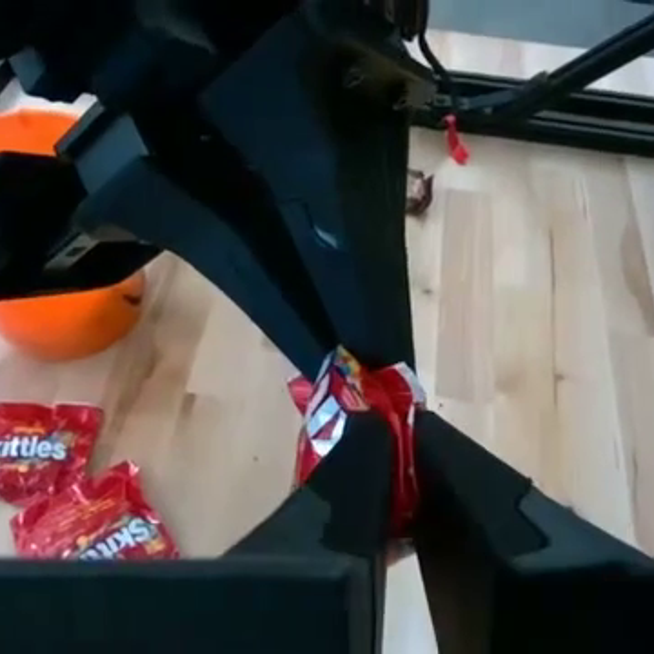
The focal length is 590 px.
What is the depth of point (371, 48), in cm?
11.1
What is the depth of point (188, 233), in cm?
13.0
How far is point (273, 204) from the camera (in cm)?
13.6
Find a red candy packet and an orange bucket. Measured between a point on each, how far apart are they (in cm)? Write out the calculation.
Red candy packet: pixel (26, 451), depth ≈ 37.0 cm
Orange bucket: pixel (59, 327), depth ≈ 38.2 cm
Difference across the image ≈ 8.0 cm
Depth difference = 38.2 − 37.0 = 1.2 cm
Total distance = √(difference across the image² + depth difference²) = √(8.0² + 1.2²) = 8.1 cm
